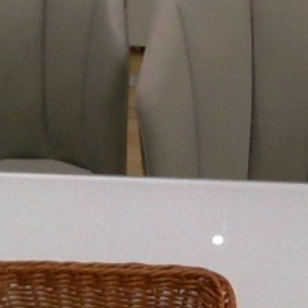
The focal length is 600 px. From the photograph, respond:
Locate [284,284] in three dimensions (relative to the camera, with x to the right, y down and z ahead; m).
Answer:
(0.142, 0.142, 0.634)

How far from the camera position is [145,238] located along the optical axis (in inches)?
28.48

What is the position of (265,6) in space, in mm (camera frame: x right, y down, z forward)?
(191, -250, 1037)

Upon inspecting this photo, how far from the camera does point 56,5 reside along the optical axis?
1.189m

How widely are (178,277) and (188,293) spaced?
1.8cm

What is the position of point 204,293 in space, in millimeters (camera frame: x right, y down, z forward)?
(45, 125, 520)

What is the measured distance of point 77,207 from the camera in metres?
0.794

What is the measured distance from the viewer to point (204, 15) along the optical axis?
1044 mm

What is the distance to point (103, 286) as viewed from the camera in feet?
1.766

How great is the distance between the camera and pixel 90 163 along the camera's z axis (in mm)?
1305

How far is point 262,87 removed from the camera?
3.519ft

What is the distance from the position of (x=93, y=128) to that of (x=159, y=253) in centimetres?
60.2

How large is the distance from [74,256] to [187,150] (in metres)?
0.457

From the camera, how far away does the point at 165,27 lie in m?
1.034

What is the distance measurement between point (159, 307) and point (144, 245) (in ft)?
0.566

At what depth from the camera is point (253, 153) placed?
112.0cm
